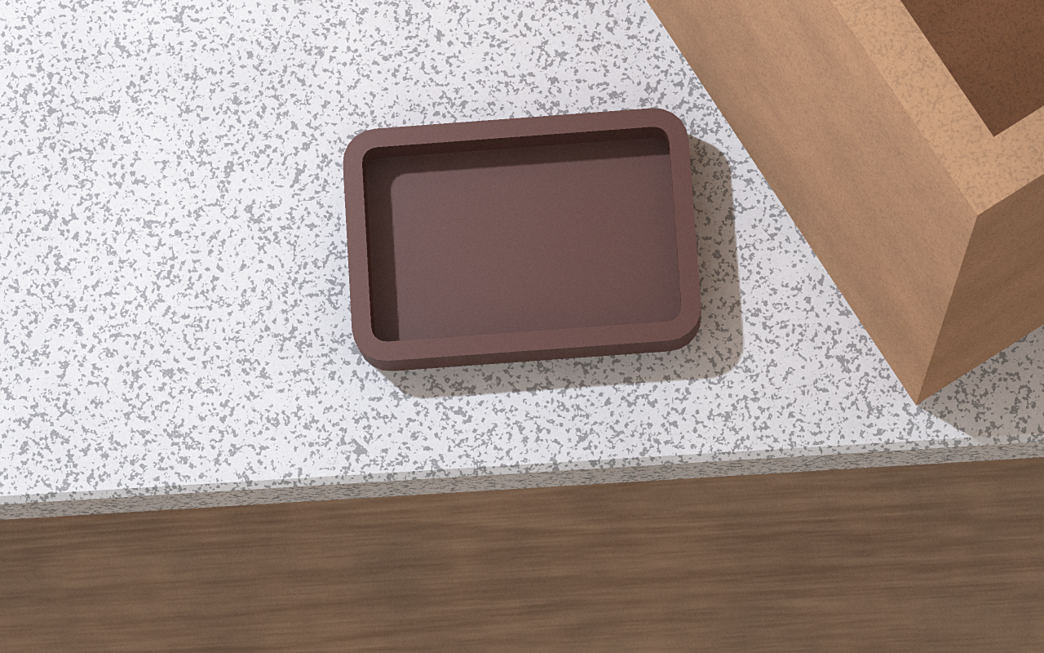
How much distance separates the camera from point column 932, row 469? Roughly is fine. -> roughly 1714 millimetres
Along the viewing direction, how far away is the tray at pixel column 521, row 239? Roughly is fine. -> roughly 963 millimetres
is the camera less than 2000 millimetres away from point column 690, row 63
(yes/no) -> yes
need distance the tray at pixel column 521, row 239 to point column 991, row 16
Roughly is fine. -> roughly 142 millimetres
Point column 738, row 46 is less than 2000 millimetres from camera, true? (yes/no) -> yes
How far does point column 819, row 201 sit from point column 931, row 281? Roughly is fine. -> roughly 84 millimetres
